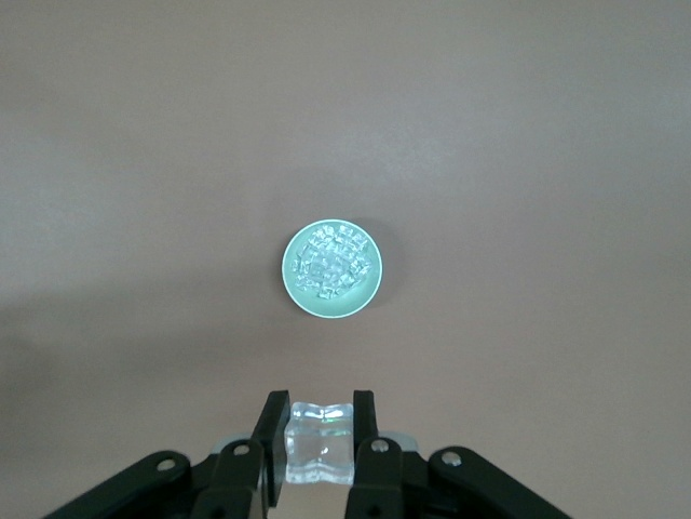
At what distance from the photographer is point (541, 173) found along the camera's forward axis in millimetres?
608

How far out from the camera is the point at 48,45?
1.842ft

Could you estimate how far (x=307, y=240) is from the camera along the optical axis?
1.894 feet

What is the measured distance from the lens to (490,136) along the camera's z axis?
0.598 meters

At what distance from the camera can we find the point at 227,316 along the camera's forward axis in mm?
620

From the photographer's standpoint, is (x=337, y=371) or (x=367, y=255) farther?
(x=337, y=371)

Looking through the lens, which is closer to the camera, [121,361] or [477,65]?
[477,65]

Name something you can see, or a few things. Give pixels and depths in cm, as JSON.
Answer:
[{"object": "bowl", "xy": [292, 269], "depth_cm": 57.7}]

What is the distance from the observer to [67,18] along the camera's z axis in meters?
0.558

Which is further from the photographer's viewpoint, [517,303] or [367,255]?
[517,303]

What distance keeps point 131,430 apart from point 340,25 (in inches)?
26.50

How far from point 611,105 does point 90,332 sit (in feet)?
2.734

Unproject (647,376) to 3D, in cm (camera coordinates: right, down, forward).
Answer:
(47.5, 18.3, 65.7)

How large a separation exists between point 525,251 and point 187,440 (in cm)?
59.2

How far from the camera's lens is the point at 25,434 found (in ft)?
2.079

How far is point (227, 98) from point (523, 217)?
0.458m

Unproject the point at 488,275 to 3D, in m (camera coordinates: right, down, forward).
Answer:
(0.211, 0.021, 0.625)

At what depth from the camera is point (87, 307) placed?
61.1 centimetres
